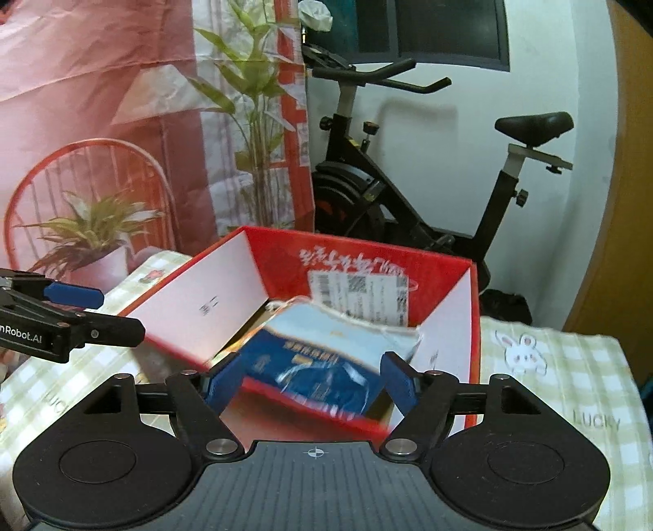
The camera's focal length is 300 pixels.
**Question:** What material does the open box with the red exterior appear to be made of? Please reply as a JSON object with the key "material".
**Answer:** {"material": "cardboard"}

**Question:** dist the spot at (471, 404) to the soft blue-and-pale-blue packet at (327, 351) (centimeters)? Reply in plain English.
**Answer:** The straight-line distance between the spot at (471, 404) and the soft blue-and-pale-blue packet at (327, 351) is 22.2cm.

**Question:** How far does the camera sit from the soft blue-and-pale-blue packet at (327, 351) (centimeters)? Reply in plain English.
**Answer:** The soft blue-and-pale-blue packet at (327, 351) lies at roughly 29.9cm from the camera.

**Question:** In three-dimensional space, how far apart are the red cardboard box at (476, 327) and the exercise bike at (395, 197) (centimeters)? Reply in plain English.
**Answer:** In the real scene, the red cardboard box at (476, 327) and the exercise bike at (395, 197) are separated by 82.9cm, point to point.

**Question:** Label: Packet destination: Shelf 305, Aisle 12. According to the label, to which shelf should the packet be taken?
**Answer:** The packet should be taken to Shelf 305.

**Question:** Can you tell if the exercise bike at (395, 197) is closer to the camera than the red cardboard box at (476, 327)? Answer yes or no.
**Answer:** no

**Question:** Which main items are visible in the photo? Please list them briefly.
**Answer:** Box, packet, tablecloth, exercise bike, printed curtain, gripper.

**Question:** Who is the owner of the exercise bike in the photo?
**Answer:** The photo cannot tell.

